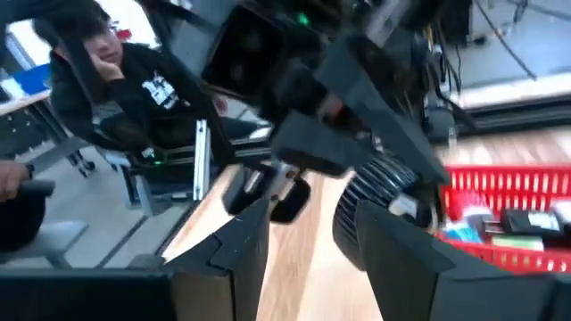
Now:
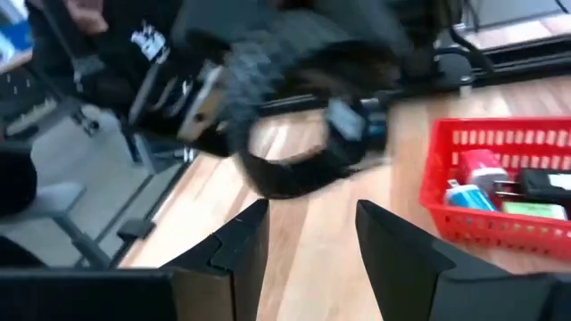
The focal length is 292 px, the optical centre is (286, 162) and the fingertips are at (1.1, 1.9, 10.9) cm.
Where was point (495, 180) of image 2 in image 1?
[483, 220]
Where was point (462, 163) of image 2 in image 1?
[454, 205]
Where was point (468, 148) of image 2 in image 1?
[458, 191]
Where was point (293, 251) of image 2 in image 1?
[302, 285]
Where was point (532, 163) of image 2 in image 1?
[513, 204]
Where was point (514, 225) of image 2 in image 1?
[501, 256]
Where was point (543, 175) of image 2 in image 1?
[524, 215]
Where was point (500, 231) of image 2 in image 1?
[490, 262]
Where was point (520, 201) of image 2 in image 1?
[505, 235]
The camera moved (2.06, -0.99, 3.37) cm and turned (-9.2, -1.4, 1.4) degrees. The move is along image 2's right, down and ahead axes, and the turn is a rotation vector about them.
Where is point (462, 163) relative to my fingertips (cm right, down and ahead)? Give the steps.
Same point in image 1: (454, 205)
Lens distortion: small
Corrected for the turn = (454, 205) rotated by (9.2, 1.4, -1.4) degrees = (462, 154)
Parallax in y = 154 − 163 = -9 px, too small to triangulate
Depth ≈ 28.0 cm
Right of the camera ≈ 17.1 cm
Down from the camera ≈ 0.1 cm
Offset = (right, down, depth) − fingertips = (17.1, 0.1, 28.0) − (1.1, 1.9, 10.9) = (16.0, -1.8, 17.1) cm
Between the fingers? no
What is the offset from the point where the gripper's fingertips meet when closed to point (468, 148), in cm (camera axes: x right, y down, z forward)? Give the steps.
Same point in image 1: (458, 191)
Lens distortion: small
Corrected for the turn = (458, 191) rotated by (9.2, 1.4, -1.4) degrees = (468, 140)
Parallax in y = 140 − 148 = -8 px, too small to triangulate
Depth ≈ 28.2 cm
Right of the camera ≈ 17.9 cm
Down from the camera ≈ -1.3 cm
Offset = (right, down, depth) − fingertips = (17.9, -1.3, 28.2) − (1.1, 1.9, 10.9) = (16.8, -3.2, 17.3) cm
Between the fingers? no
